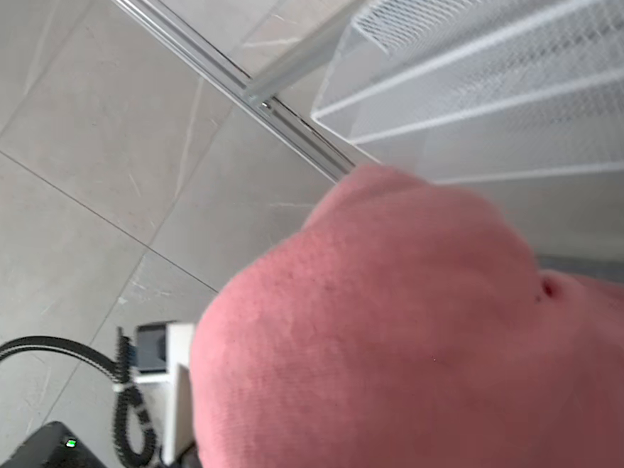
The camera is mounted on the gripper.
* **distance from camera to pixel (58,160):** 65.8 centimetres
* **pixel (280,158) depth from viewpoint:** 81.8 centimetres
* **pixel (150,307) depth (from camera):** 72.3 centimetres
